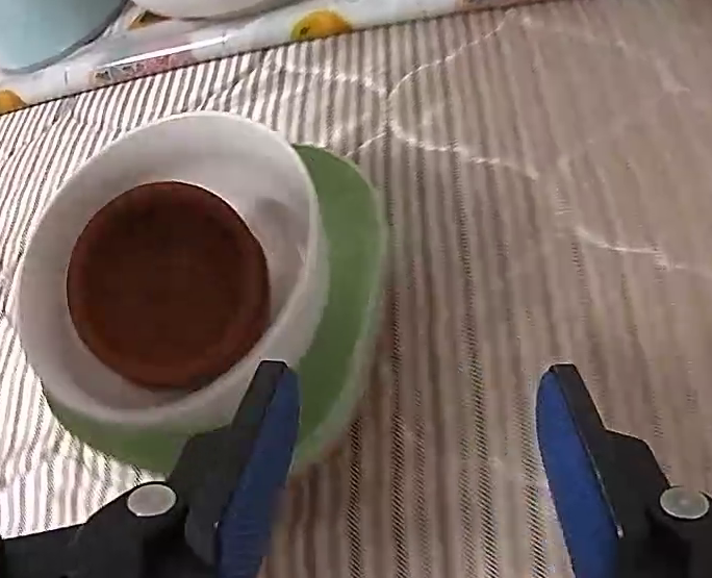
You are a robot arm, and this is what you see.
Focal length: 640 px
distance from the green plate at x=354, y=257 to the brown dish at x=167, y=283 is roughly 69 mm
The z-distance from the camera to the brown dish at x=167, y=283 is 223 mm.
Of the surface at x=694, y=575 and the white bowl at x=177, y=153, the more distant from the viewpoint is the white bowl at x=177, y=153.
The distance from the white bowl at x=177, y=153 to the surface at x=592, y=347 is 179 mm.
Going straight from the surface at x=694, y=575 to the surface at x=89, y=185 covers 244 mm.
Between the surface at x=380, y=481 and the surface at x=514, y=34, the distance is 255 mm.
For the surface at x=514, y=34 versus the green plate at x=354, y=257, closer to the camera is the green plate at x=354, y=257.
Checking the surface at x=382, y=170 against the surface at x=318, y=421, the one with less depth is the surface at x=318, y=421.
